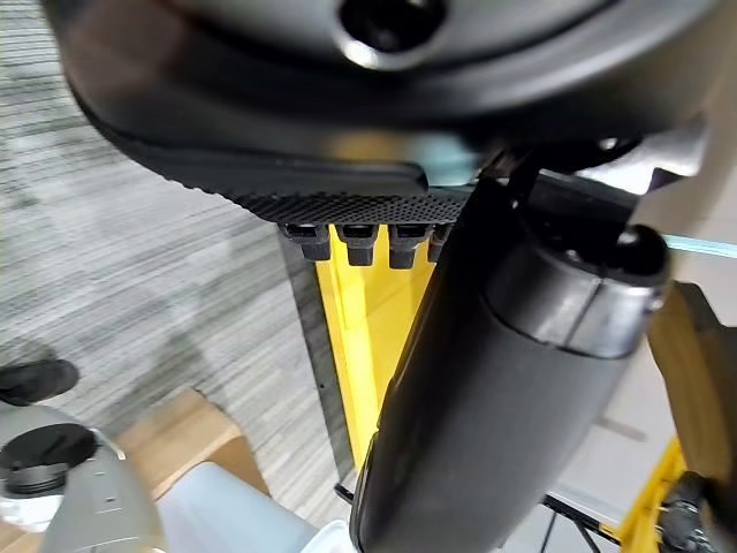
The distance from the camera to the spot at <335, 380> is 115.0 centimetres.
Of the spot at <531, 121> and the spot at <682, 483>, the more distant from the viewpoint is the spot at <682, 483>.
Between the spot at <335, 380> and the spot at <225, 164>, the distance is 114.9 centimetres.
